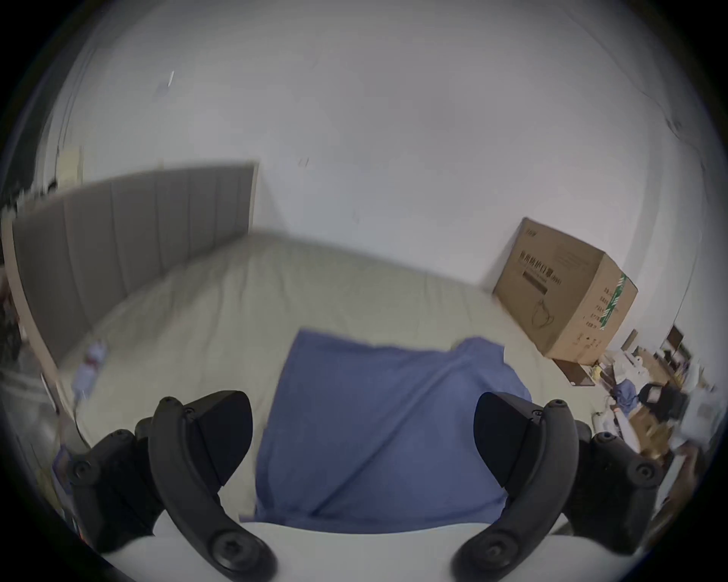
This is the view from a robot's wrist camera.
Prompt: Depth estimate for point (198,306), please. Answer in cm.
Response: 47.2 centimetres

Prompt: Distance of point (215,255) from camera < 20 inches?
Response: nope

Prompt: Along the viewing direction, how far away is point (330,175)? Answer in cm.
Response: 97.1 centimetres

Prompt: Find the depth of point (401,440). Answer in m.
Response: 0.321 metres

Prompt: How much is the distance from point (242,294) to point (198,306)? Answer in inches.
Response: 5.4 inches

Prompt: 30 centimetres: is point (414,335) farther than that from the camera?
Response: yep

